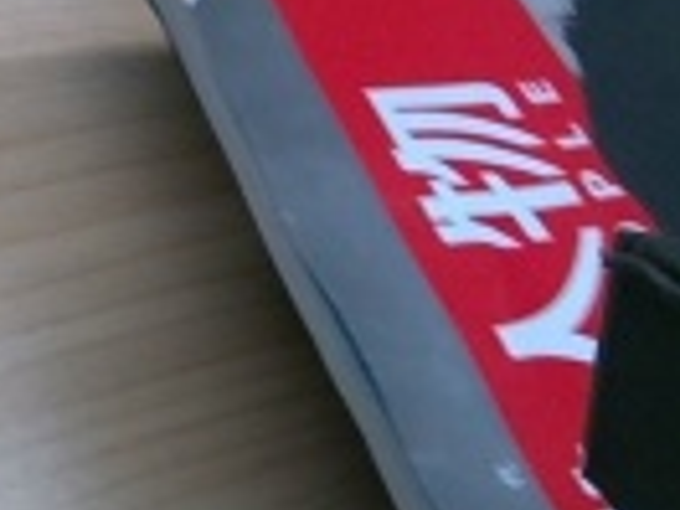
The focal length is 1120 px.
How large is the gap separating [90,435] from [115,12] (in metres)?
0.10

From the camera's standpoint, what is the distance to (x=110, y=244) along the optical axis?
0.21 metres

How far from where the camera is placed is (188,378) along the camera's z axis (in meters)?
0.20

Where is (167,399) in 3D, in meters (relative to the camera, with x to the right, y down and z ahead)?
(-0.031, 0.026, 0.197)

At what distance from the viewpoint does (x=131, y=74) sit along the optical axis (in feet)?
0.78

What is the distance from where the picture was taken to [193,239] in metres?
0.22

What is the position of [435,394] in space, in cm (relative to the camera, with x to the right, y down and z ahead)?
(1.1, 1.7, 14.7)

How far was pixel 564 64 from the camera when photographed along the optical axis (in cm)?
20.0

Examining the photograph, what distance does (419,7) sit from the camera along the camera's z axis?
19.3 centimetres

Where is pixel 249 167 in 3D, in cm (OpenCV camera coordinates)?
(-1.3, -1.2, 15.9)

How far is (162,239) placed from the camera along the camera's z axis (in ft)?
0.71

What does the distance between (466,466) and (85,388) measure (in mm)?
76

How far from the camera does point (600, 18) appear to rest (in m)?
0.21

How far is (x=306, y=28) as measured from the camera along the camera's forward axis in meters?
0.18
